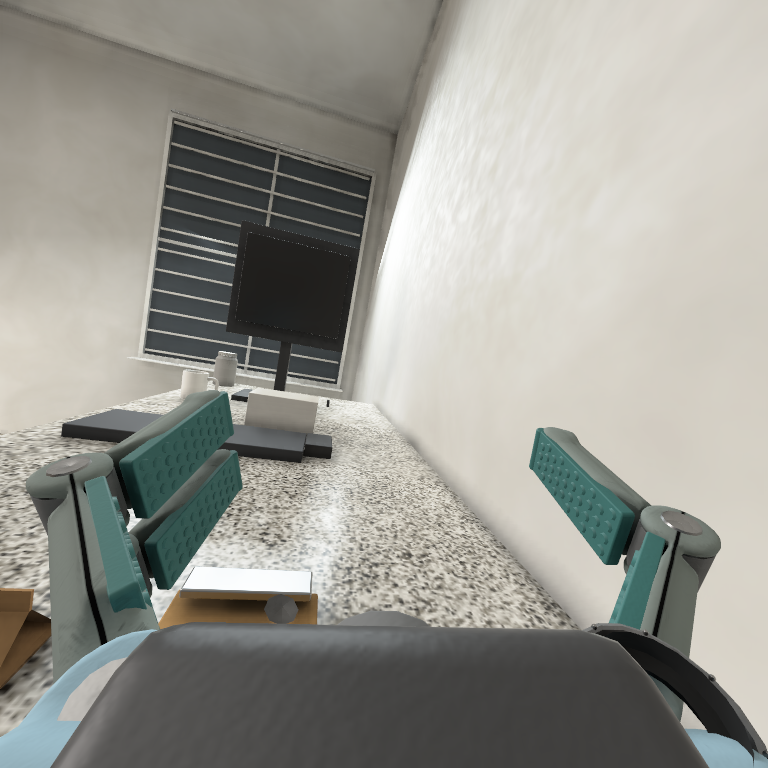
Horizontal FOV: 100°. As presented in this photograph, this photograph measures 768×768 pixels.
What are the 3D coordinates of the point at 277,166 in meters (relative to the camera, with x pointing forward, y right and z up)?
(2.517, -0.836, 1.707)

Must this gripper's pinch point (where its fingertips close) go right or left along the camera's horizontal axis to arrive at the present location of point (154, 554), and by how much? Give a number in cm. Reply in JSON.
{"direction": "left", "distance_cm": 6.3}

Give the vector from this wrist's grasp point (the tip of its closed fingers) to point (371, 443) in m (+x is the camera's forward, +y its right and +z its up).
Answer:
(0.777, -0.035, -0.144)

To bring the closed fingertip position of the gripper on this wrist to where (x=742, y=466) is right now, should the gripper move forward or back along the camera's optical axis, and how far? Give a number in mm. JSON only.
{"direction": "forward", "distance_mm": 98}

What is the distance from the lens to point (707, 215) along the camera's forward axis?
277mm

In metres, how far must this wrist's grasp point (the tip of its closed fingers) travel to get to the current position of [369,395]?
1.77

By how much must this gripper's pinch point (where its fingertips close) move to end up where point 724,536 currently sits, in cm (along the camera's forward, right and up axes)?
(10.1, 24.6, -8.6)

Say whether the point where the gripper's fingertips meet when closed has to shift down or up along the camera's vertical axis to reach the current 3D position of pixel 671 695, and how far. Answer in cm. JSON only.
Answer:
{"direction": "down", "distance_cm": 2.5}

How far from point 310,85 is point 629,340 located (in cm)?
303.7

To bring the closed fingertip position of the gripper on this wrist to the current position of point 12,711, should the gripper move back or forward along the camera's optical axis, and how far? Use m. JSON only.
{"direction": "forward", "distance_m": 0.052}

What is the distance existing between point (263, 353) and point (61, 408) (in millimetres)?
1531

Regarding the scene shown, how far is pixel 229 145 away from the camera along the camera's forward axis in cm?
245.4

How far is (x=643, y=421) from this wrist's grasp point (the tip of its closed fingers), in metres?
0.30

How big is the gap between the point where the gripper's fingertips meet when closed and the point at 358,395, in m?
2.28

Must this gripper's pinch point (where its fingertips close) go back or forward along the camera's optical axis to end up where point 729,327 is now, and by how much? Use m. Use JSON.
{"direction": "forward", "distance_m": 0.118}

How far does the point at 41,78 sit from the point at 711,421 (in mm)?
3912

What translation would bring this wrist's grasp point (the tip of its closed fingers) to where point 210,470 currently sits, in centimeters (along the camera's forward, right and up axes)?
(-1.3, -6.4, -0.7)

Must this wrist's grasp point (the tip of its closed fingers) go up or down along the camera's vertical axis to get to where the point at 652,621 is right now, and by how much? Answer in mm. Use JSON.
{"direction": "down", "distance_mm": 18}

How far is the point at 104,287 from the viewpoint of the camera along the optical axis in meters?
2.41

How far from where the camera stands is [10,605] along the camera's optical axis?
20.2cm
